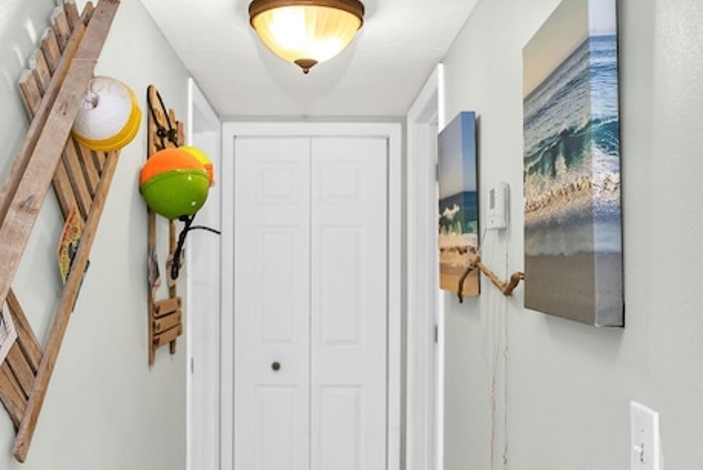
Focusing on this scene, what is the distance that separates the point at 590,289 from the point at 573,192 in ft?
0.61

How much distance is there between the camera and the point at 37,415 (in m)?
1.31

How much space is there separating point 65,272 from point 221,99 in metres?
2.02

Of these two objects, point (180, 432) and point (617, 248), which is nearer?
point (617, 248)

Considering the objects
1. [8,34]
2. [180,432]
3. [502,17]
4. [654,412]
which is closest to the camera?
[654,412]

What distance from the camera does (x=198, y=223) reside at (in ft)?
11.4

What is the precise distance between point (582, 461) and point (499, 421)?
577mm

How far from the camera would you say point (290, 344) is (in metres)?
3.68

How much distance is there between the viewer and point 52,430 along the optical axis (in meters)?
1.43

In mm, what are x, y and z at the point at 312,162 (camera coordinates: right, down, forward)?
(-204, -374, 3714)

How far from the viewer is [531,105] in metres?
1.52

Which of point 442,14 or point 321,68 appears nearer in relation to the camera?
point 442,14

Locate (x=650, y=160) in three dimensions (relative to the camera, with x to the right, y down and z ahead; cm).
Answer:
(43, -11, 107)

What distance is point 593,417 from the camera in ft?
4.14

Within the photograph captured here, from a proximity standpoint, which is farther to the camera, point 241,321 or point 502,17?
point 241,321

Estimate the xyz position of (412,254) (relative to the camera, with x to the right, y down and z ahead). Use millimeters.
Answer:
(299, 97, 3590)

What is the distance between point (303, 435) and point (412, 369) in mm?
684

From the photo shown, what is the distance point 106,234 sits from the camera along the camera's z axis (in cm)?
180

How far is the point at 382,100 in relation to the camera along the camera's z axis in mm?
3377

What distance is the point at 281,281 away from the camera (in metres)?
3.68

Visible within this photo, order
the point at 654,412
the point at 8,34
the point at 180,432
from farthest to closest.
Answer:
the point at 180,432
the point at 8,34
the point at 654,412

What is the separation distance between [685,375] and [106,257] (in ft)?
4.46

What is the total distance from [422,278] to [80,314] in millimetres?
2202
